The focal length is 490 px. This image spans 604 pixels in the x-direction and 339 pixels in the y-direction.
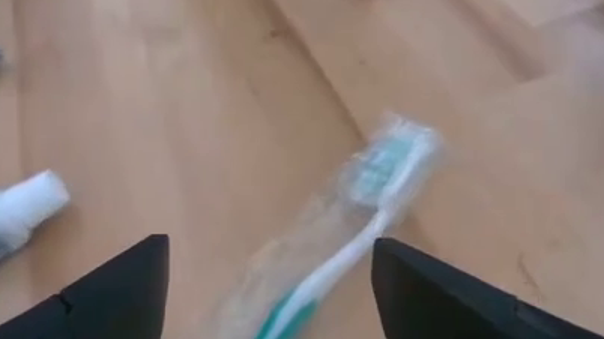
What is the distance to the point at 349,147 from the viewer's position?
0.644ft

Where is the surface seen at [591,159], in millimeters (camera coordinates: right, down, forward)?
(102, -3, 189)

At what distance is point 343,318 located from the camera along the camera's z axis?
157 millimetres

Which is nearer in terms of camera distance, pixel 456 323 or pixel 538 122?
pixel 456 323

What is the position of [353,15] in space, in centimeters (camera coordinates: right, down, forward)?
(2.4, -7.4, 24.2)

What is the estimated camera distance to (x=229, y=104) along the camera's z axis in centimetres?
21.3

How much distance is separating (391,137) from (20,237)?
5.56 inches

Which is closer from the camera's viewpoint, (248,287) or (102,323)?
(102,323)

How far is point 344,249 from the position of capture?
165mm

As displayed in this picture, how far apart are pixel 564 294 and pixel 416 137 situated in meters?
0.07

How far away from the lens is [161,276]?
0.09 m

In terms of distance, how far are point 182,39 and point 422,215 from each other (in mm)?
144

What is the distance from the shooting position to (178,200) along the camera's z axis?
185 millimetres

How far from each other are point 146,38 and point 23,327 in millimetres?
207

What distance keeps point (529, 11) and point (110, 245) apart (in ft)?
0.69

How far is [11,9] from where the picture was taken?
265 millimetres

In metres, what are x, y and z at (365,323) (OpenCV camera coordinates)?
(0.019, 0.048, 0.157)

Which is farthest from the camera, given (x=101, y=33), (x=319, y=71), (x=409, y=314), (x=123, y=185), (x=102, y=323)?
(x=101, y=33)

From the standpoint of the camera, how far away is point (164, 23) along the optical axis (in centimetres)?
24.8

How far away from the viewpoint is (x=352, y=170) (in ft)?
0.57

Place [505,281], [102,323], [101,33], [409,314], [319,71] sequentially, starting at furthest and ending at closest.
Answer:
[101,33]
[319,71]
[505,281]
[409,314]
[102,323]

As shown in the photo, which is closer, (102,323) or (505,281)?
(102,323)

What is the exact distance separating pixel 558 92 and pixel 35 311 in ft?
0.67
